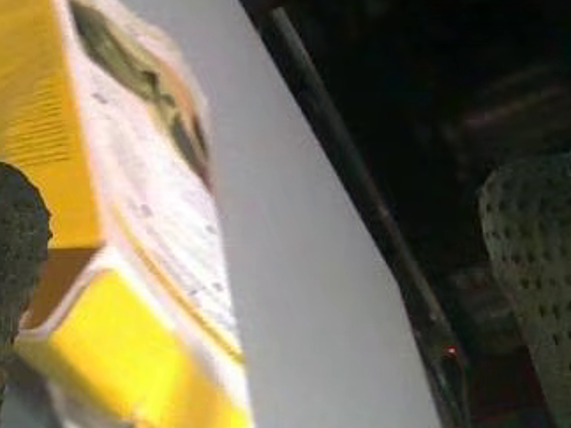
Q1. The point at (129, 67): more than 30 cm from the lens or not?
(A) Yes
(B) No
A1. (B) No

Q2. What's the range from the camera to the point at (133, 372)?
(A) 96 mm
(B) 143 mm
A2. (B) 143 mm

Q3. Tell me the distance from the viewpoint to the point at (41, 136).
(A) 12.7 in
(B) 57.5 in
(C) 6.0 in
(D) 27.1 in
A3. (C) 6.0 in

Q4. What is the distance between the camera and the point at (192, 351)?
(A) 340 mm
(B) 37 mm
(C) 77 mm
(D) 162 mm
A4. (D) 162 mm

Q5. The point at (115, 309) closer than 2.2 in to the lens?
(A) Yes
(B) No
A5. (B) No

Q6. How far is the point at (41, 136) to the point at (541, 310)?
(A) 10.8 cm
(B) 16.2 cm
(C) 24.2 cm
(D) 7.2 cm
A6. (A) 10.8 cm

